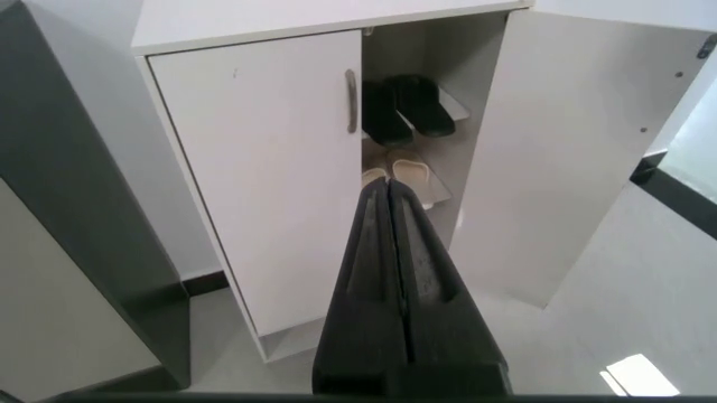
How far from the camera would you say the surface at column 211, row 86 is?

44.9 cm

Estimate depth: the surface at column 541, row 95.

57.8 cm

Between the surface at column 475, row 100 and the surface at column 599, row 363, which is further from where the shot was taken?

the surface at column 599, row 363

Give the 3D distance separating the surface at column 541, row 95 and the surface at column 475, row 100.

10.7 cm

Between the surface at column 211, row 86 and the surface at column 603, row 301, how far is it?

112.2 cm

